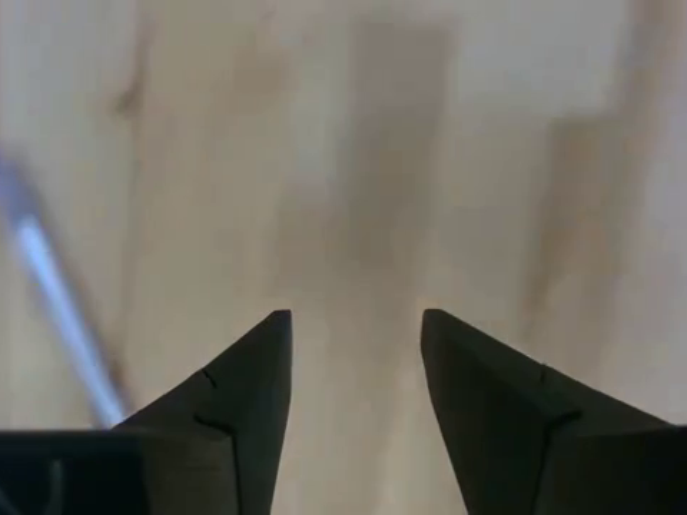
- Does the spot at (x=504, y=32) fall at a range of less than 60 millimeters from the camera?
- nope
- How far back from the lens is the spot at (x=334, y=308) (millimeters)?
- roughly 152 millimeters
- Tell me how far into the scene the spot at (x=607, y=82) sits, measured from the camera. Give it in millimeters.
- roughly 132 millimeters
